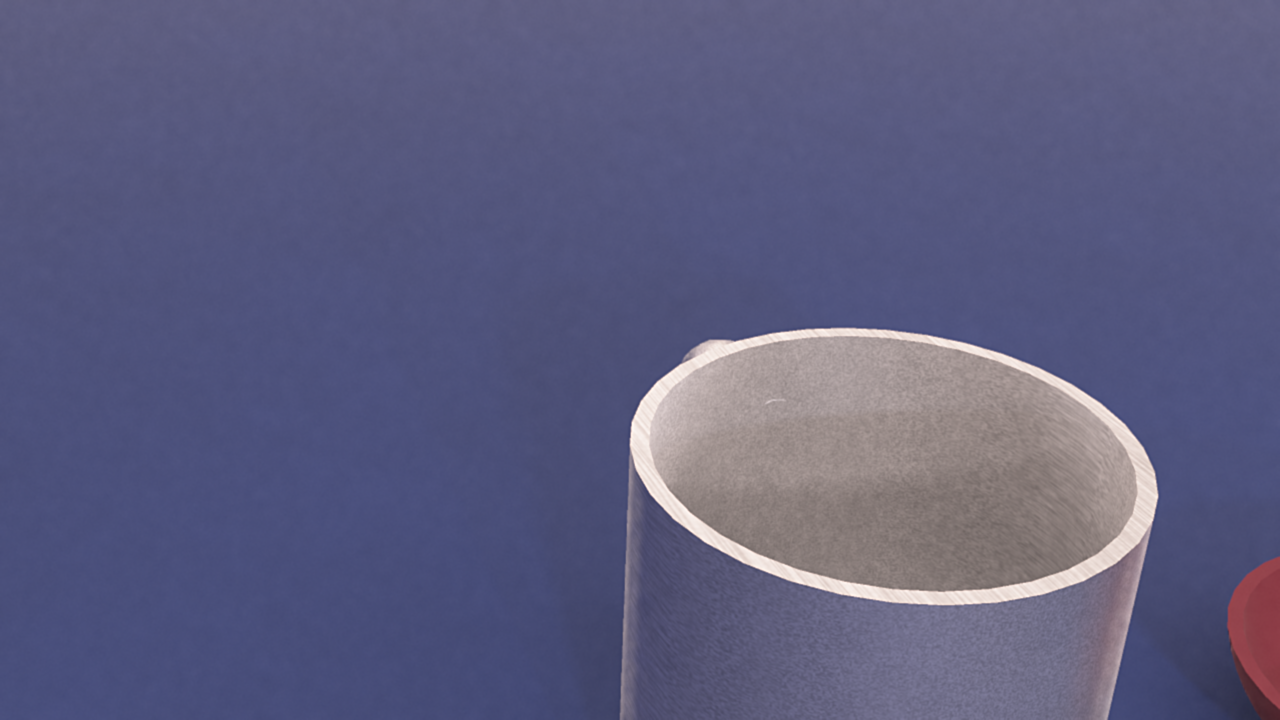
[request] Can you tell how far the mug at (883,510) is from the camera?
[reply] Roughly 29.9cm
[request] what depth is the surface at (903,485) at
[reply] Roughly 29.5cm
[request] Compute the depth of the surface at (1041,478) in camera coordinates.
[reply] Roughly 27.6cm
